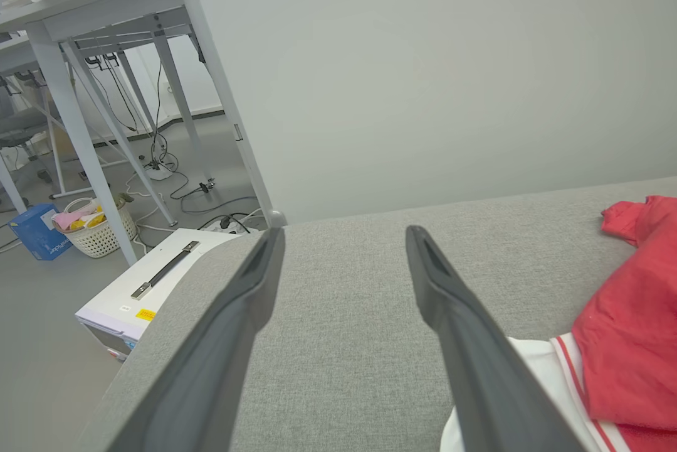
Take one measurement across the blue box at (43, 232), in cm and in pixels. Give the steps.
Real span ≈ 21.9 cm
Edge pixels: (27, 209), (59, 255)
Apparent span = √((59 − 27)² + (255 − 209)²) = 56 px
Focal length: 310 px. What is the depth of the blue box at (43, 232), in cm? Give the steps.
Distance = focal length × real span / apparent span = 310 × 21.9 / 56 = 121.2 cm
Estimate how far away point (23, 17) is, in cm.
58.5
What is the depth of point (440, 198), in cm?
65.1
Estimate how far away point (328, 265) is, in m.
0.353
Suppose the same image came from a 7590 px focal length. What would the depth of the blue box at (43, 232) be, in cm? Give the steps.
Distance = focal length × real span / apparent span = 7590 × 21.9 / 56 = 2968.2 cm
